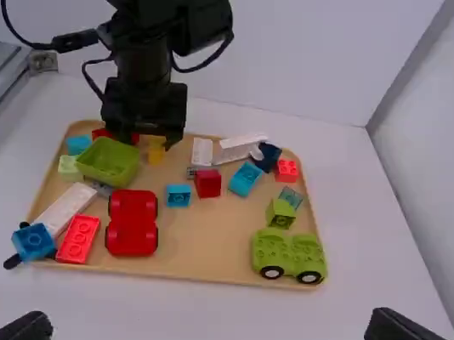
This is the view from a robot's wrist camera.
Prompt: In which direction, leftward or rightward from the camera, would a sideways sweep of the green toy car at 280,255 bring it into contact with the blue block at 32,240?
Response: Leftward.

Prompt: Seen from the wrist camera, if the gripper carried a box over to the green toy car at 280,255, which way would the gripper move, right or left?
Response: Right.

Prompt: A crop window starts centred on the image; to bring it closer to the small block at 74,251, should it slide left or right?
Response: Left.

